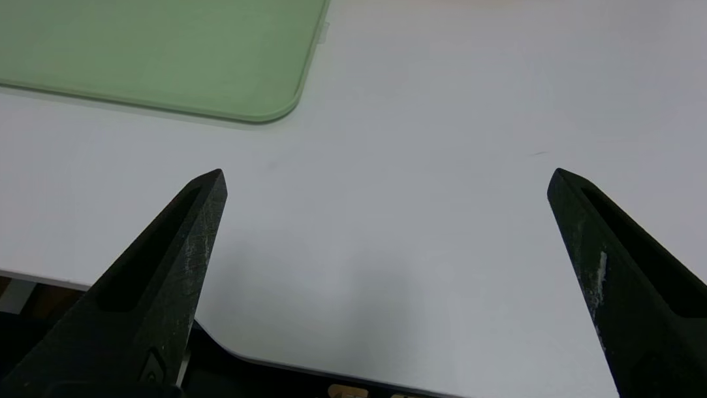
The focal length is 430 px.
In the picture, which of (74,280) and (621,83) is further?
(621,83)

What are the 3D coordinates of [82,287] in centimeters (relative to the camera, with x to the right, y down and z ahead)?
(-17.2, 5.7, 26.6)

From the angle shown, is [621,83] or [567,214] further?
[621,83]

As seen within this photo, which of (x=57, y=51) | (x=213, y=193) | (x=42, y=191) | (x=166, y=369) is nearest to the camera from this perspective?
(x=166, y=369)

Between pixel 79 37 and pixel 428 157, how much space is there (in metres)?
0.32

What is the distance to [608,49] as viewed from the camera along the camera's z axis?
15.78 inches

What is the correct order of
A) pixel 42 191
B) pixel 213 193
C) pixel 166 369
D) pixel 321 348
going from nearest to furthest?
pixel 166 369 < pixel 213 193 < pixel 321 348 < pixel 42 191

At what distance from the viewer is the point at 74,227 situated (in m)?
0.28

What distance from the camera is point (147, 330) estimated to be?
71 millimetres

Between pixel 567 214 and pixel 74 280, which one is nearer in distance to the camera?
pixel 567 214

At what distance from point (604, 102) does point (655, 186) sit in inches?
3.40

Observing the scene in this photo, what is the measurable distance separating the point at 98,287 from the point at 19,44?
1.334ft

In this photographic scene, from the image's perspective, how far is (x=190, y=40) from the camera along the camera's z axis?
1.235 feet

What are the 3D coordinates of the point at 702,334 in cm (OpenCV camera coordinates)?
(5.6, 2.2, 6.8)

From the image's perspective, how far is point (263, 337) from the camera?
0.25 m

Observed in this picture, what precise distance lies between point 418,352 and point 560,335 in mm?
90

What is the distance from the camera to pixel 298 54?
0.37 m

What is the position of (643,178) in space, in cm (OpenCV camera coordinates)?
(22.3, -1.6, 32.6)

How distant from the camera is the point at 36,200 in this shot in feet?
0.96

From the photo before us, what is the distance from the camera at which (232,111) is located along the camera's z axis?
0.34m

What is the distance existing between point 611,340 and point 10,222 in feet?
1.14

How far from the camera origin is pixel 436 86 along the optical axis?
0.36 m
